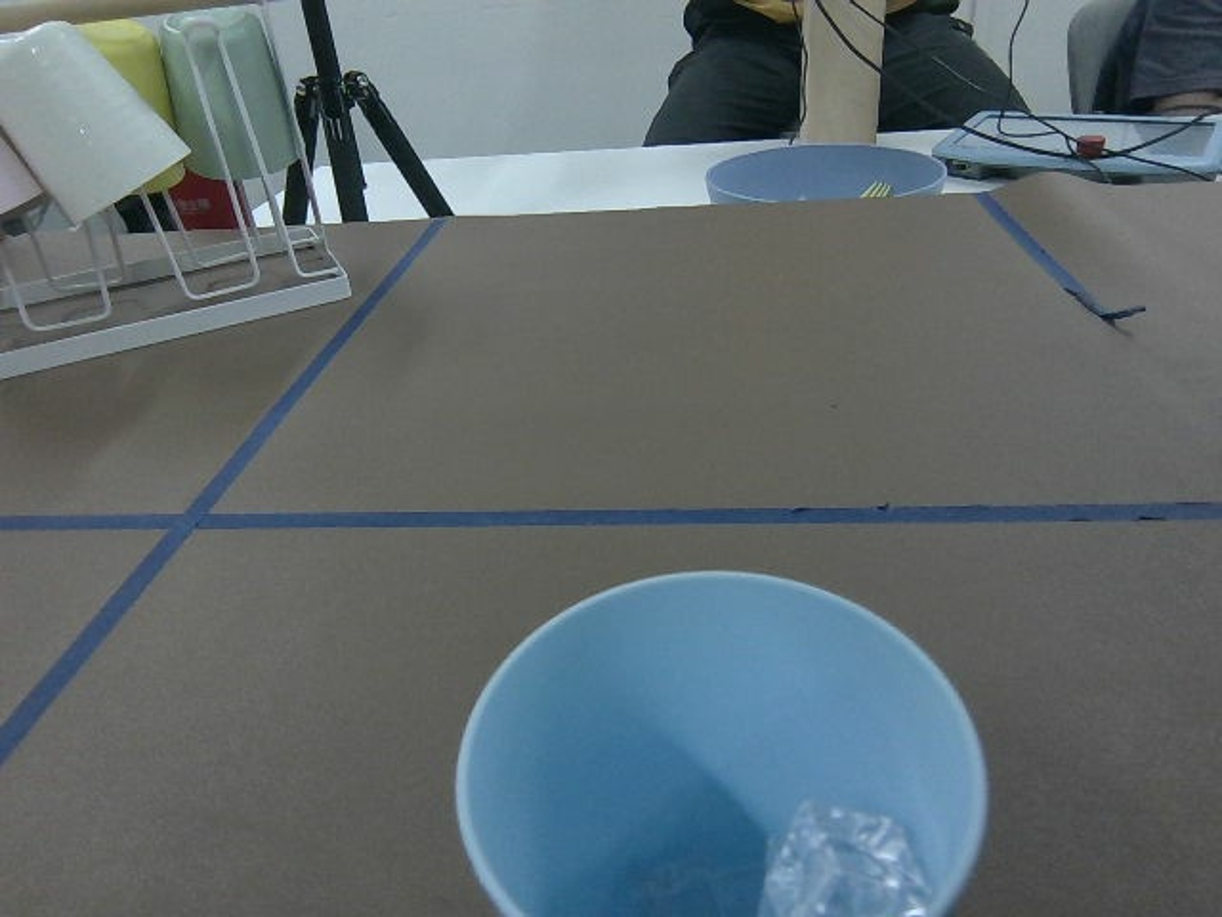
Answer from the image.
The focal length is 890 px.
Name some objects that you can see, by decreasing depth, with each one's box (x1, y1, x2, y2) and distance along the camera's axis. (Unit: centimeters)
1. blue bowl: [706, 143, 947, 204], 82.4 cm
2. black tripod: [284, 0, 453, 225], 79.3 cm
3. white dish rack: [0, 0, 351, 378], 57.8 cm
4. light green cup: [160, 8, 298, 180], 51.3 cm
5. yellow cup: [78, 19, 185, 193], 49.4 cm
6. white cup: [0, 21, 189, 224], 45.0 cm

